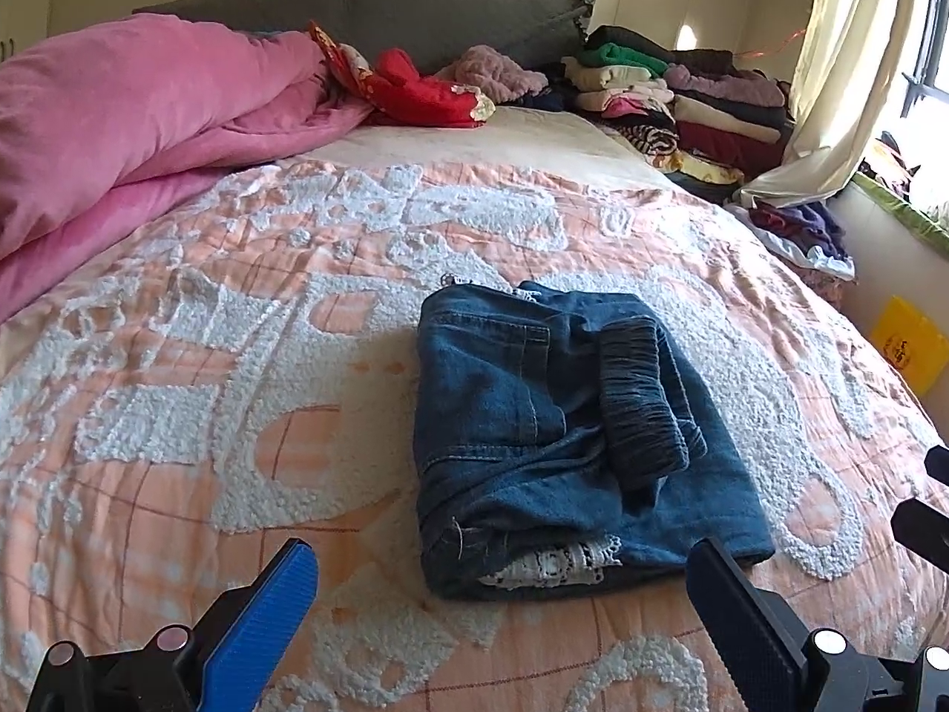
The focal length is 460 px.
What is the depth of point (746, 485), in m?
0.24
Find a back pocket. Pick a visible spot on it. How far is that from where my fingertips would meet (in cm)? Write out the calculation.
Where the fingertips would meet: at (497, 539), depth: about 13.1 cm
Back pocket: at (484, 404), depth: about 20.8 cm
Ahead = object depth - fingertip depth = 20.8 - 13.1 = 7.7 cm
Right of the fingertips: about -0.6 cm
Down from the fingertips: about -4.2 cm
Straight-line distance = sqrt(ahead^2 + right^2 + down^2) = sqrt(7.7^2 + (-0.6)^2 + (-4.2)^2) = 8.8 cm
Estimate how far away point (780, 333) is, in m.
0.41
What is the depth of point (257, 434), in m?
0.23
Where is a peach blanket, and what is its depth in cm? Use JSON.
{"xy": [208, 397], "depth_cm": 24.5}
